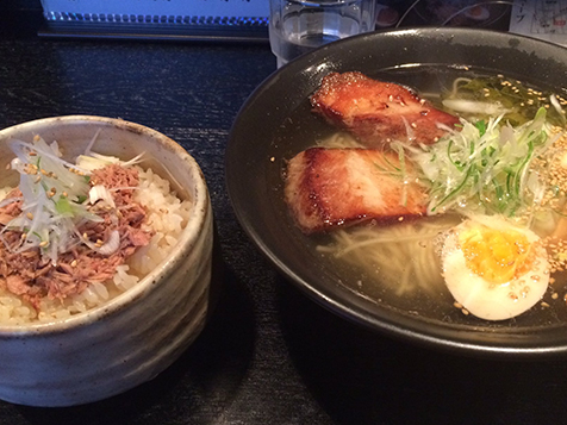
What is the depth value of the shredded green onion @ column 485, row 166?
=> 0.404 meters.
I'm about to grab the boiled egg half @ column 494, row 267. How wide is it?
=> 0.042 meters.
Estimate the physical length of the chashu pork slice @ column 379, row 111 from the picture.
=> 0.073 meters.
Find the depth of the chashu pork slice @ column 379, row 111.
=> 0.439 meters.
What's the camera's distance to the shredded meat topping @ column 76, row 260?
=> 0.358 meters.
